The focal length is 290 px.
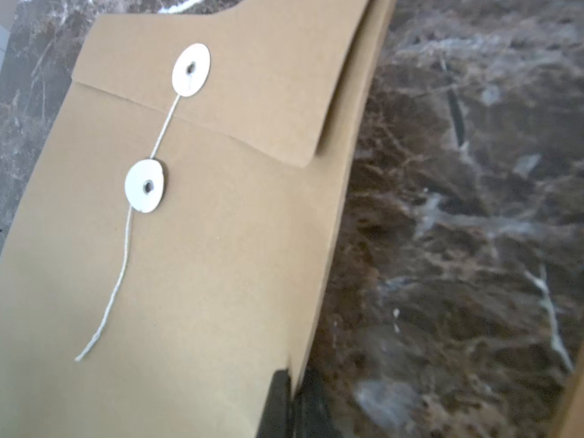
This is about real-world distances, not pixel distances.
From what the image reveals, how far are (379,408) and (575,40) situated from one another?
0.105 meters

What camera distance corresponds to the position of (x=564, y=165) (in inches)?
2.77

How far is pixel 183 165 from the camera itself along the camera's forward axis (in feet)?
0.447

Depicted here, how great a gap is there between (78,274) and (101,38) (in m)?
0.143

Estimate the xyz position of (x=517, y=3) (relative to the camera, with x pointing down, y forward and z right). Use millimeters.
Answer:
(-55, 79, 62)

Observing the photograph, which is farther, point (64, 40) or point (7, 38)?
point (7, 38)

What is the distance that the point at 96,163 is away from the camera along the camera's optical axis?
17.8 centimetres

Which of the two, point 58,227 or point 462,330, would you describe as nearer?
point 462,330

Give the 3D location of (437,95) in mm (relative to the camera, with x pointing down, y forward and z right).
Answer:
(-34, 87, 44)

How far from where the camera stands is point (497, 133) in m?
0.078

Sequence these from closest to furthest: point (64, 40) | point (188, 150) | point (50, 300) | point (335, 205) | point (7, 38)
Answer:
point (335, 205) < point (188, 150) < point (50, 300) < point (64, 40) < point (7, 38)

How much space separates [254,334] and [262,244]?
0.099 feet

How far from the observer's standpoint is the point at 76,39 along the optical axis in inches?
8.75

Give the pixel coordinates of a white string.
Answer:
(122, 274)

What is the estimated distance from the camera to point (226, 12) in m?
0.135

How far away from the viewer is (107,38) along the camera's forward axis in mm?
191

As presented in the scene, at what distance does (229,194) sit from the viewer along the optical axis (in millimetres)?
120

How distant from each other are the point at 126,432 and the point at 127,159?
0.410ft
